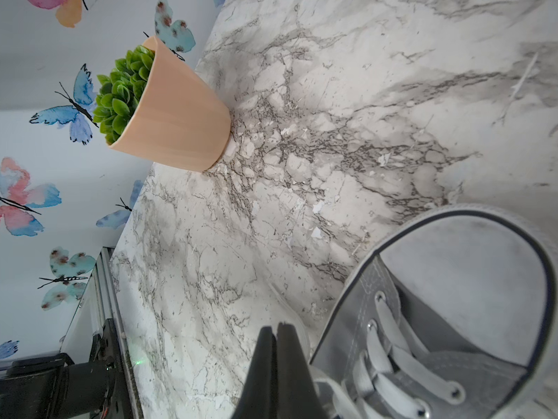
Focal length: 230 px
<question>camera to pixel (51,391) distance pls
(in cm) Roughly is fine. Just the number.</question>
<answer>30</answer>
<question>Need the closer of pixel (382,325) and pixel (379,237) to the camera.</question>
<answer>pixel (382,325)</answer>
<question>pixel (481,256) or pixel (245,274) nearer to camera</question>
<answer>pixel (481,256)</answer>
